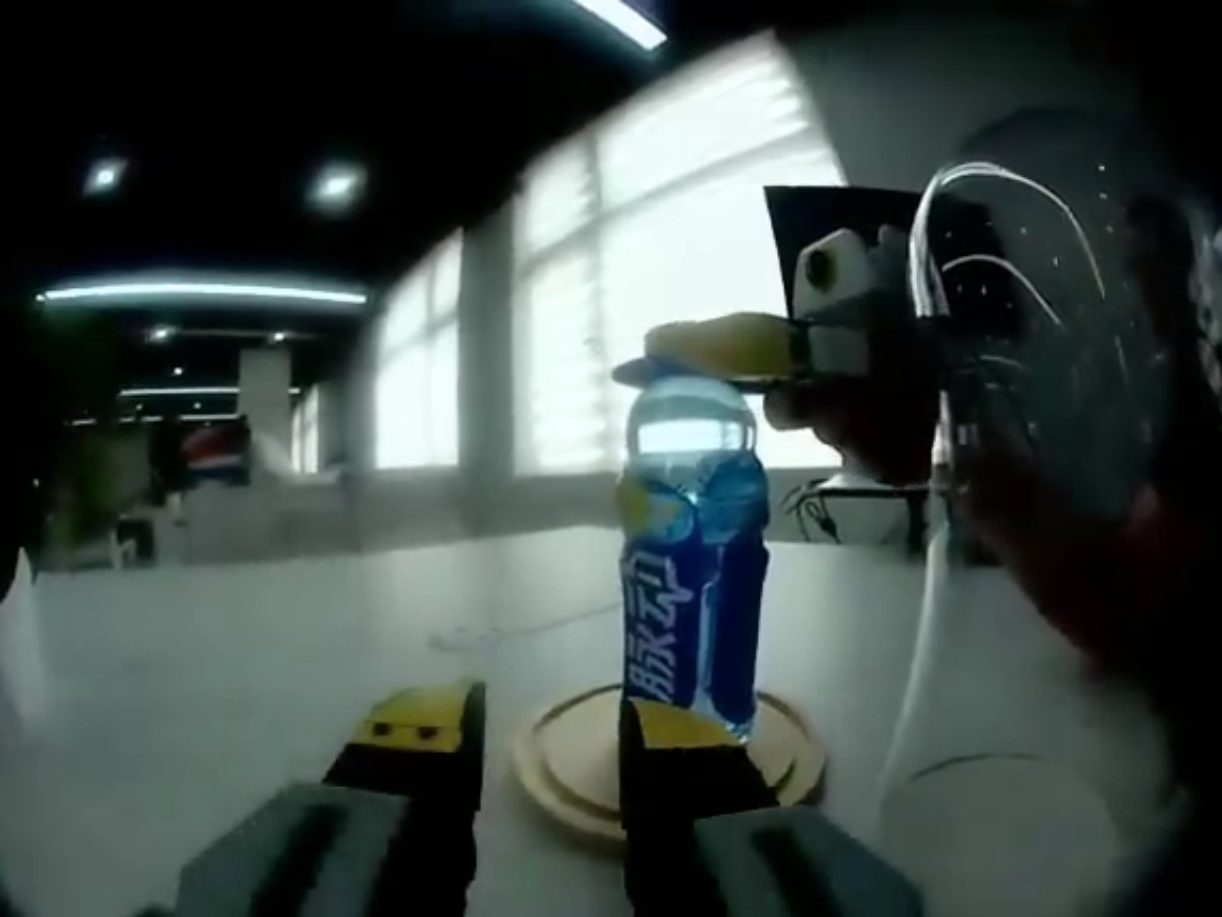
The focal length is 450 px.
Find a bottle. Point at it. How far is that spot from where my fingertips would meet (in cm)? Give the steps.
Where the fingertips would meet: pixel (561, 671), depth ~ 12.4 cm
Bottle: pixel (693, 486), depth ~ 17.4 cm
Ahead = object depth - fingertip depth = 17.4 - 12.4 = 5.0 cm
Right of the fingertips ~ 5.1 cm
Down from the fingertips ~ -5.5 cm
Total distance = sqrt(ahead**2 + right**2 + down**2) = sqrt(5.0**2 + 5.1**2 + (-5.5)**2) = 9.0 cm
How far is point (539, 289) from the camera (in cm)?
220.1
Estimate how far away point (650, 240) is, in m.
1.660
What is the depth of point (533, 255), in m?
2.234
